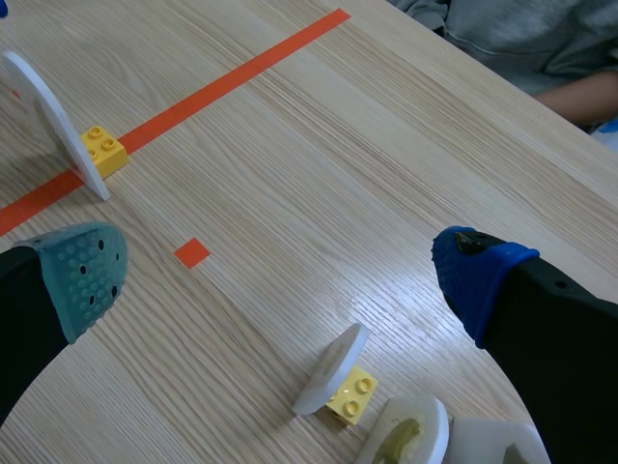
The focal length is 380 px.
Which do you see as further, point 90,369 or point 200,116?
point 200,116

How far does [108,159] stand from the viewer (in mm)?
294

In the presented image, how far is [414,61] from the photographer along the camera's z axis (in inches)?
16.91

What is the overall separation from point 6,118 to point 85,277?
322 mm

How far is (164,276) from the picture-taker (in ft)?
0.91

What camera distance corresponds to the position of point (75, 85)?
0.34 m

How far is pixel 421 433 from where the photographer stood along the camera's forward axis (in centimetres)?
19.2

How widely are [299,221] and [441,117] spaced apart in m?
0.20

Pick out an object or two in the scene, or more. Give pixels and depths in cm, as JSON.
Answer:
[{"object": "tall card", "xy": [54, 121], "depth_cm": 23.0}, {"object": "yellow brick", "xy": [350, 395], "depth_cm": 24.2}, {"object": "counter", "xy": [319, 174], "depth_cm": 34.0}, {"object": "grey sleeve", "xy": [512, 38], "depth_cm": 58.8}, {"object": "small card", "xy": [330, 380], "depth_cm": 18.6}]

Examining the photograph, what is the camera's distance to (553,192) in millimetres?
372

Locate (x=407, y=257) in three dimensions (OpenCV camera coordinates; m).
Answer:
(0.077, 0.023, 0.316)

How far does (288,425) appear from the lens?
24.8cm

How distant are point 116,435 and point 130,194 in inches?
6.84

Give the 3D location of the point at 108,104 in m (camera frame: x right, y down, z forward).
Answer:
(-0.188, -0.114, 0.340)

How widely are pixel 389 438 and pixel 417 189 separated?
211 millimetres

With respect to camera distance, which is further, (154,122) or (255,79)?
(255,79)

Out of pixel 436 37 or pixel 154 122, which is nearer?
pixel 154 122

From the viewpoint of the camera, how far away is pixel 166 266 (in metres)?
0.28
